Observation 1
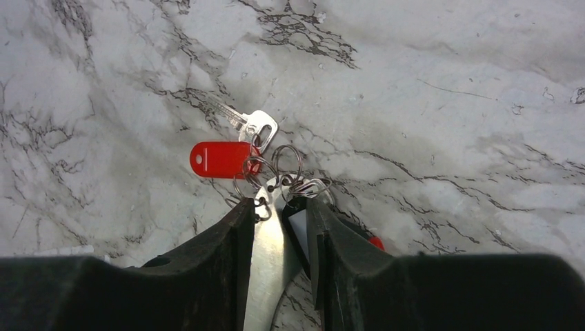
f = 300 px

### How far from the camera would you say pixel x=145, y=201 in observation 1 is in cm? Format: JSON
{"result_cm": 20.2}

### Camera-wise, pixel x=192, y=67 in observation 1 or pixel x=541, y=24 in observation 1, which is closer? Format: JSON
{"result": "pixel x=541, y=24 in observation 1"}

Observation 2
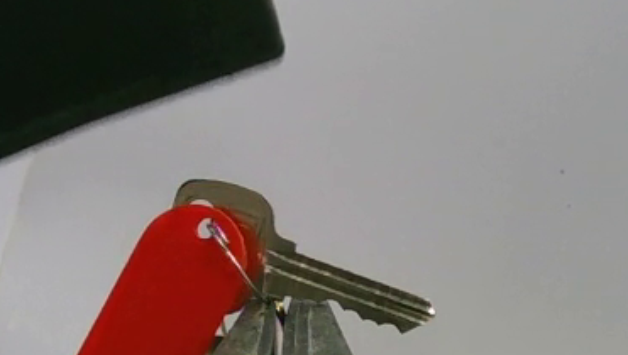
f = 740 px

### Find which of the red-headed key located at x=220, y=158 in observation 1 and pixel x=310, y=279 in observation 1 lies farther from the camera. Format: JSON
{"result": "red-headed key located at x=220, y=158 in observation 1"}

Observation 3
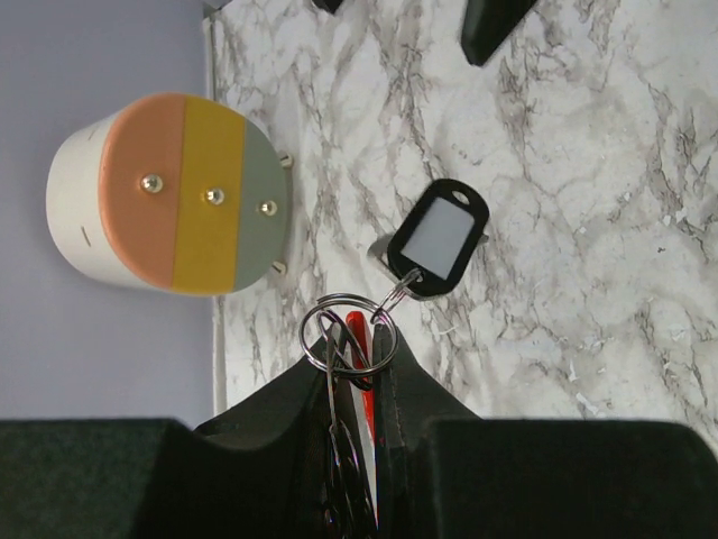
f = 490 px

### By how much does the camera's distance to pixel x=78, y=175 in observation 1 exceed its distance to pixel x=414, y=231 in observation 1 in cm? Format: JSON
{"result_cm": 7.3}

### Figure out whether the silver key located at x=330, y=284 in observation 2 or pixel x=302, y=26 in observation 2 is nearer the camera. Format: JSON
{"result": "silver key located at x=330, y=284 in observation 2"}

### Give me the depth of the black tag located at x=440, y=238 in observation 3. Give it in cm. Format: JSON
{"result_cm": 14.3}

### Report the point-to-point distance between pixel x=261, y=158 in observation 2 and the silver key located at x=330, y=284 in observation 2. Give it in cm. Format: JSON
{"result_cm": 61.7}

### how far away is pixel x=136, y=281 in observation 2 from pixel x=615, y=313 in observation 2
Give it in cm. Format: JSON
{"result_cm": 58.8}

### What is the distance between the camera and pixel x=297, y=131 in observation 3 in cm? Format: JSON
{"result_cm": 68.9}

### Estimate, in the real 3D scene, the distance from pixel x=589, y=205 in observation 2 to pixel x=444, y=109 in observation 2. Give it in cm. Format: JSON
{"result_cm": 15.6}

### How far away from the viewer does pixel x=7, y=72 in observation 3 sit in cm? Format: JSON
{"result_cm": 62.1}

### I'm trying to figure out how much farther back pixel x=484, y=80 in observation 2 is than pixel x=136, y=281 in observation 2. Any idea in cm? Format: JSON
{"result_cm": 53.7}

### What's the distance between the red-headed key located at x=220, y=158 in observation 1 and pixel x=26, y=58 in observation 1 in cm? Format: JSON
{"result_cm": 21.1}

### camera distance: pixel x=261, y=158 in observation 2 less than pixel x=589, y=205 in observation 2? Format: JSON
{"result": false}

